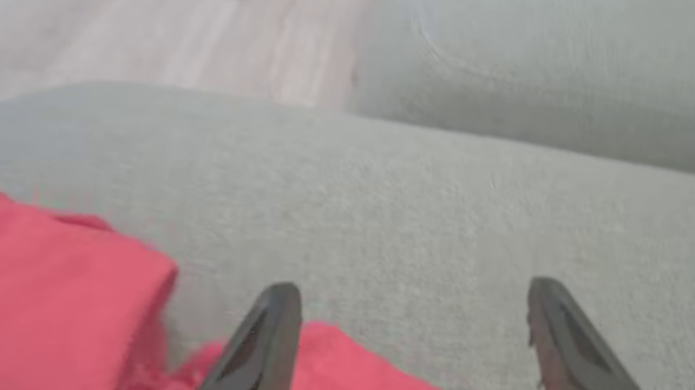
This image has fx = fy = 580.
### Is the surface at x=165, y=164 more in the foreground than the surface at x=135, y=20?
Yes

### Is the surface at x=319, y=316 more in the foreground than the surface at x=91, y=302?
No

### Is the surface at x=181, y=123 more in the foreground than the surface at x=47, y=185?
No

### What distance separates the surface at x=477, y=330 from the camera (centimetres)? Number only.
22.2

